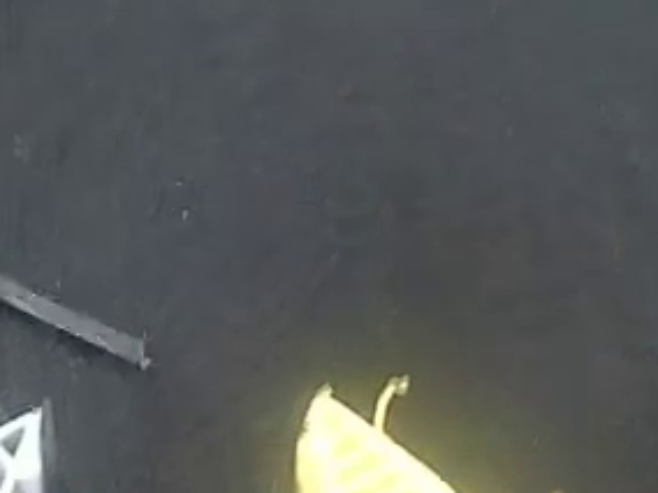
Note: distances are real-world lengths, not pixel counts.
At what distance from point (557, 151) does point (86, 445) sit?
126mm

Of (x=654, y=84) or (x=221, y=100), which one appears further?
(x=654, y=84)

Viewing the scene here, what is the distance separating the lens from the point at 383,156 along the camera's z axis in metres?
0.233

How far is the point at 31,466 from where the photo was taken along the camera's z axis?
0.352ft

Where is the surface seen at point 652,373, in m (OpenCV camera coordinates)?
(0.064, 0.026, 0.226)

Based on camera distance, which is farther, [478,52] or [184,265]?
[478,52]

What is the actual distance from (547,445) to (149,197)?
0.091 meters

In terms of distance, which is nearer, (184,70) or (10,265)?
(10,265)

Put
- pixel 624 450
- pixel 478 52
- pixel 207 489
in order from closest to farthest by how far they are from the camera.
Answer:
pixel 207 489
pixel 624 450
pixel 478 52

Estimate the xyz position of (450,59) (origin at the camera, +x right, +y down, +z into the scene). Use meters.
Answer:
(0.028, -0.043, 0.252)

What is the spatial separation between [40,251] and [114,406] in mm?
34

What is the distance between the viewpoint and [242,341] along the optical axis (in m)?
0.203

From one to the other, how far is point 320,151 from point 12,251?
0.070 metres

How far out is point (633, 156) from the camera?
253mm

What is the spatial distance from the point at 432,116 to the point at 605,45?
53 mm

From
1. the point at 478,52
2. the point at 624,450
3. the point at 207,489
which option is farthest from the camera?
the point at 478,52

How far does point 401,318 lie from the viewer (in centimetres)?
21.5

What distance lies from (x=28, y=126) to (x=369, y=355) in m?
0.083

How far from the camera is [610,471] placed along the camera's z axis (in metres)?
0.213

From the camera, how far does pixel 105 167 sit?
21.2 cm

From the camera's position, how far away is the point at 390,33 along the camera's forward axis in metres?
0.251

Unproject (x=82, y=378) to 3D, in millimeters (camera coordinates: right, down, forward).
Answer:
(-45, 24, 189)

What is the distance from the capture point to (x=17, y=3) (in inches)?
8.85
